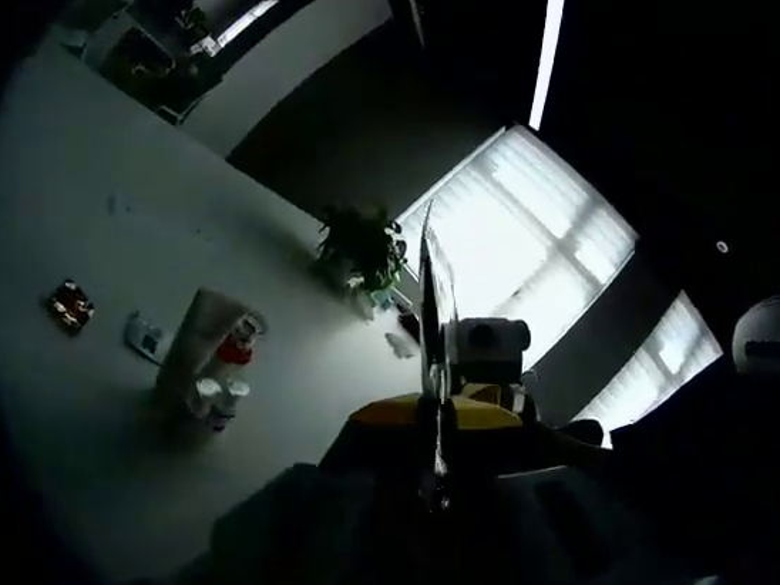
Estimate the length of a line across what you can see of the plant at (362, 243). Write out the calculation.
True size: about 30.9 cm
Edge pixels: (362, 212), (362, 288)
Size in the image = 288 - 212 = 76 px
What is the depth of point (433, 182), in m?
2.716
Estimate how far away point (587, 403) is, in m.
2.143
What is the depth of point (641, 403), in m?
2.056
